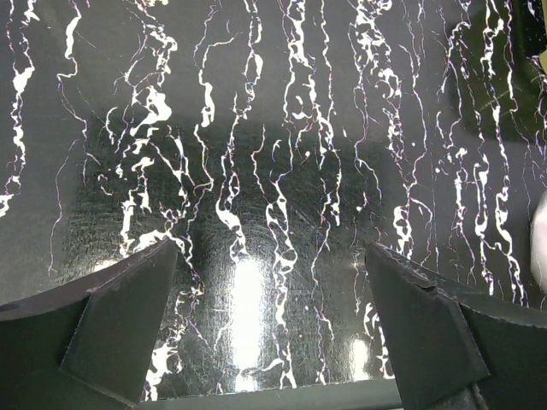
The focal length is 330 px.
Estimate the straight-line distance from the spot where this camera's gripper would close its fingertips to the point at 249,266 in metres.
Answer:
0.209

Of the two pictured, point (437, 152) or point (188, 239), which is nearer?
point (188, 239)

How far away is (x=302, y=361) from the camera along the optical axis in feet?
1.157

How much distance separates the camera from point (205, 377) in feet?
1.059

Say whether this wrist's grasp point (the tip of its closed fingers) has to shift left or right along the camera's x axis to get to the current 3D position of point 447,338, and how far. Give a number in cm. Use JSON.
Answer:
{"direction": "right", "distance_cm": 4.4}

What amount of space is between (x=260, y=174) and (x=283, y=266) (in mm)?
104

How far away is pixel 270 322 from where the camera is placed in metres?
0.349

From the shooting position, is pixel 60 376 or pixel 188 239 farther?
pixel 188 239

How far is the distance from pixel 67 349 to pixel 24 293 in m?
0.282

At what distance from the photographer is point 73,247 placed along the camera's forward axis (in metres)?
0.307

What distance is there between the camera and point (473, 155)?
18.44 inches

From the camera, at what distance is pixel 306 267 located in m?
0.370

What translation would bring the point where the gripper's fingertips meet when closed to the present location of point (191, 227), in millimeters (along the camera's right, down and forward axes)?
(-84, 1, 192)

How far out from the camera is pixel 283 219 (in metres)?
0.372

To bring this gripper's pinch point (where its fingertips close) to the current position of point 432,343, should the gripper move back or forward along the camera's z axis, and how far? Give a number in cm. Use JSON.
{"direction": "back", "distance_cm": 6.1}

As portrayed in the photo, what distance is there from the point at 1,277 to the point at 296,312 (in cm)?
27.6

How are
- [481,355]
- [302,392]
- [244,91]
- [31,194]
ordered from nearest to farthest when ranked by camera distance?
[481,355], [31,194], [302,392], [244,91]

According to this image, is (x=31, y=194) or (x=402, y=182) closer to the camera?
(x=31, y=194)

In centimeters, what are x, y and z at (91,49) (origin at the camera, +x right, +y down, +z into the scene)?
(-18.9, -16.5, 34.1)

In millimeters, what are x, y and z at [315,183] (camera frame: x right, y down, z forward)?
(48, -29, 390)

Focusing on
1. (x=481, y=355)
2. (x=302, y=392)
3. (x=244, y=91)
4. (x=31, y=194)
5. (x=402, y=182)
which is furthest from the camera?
(x=402, y=182)

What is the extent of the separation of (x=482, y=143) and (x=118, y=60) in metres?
0.487

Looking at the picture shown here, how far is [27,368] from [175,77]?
0.351 metres

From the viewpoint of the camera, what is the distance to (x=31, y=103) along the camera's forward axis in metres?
0.316

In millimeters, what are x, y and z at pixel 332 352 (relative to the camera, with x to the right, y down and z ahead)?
(64, 158, 364)

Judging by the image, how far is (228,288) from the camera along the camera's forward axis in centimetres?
34.3

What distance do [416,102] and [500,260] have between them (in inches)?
9.73
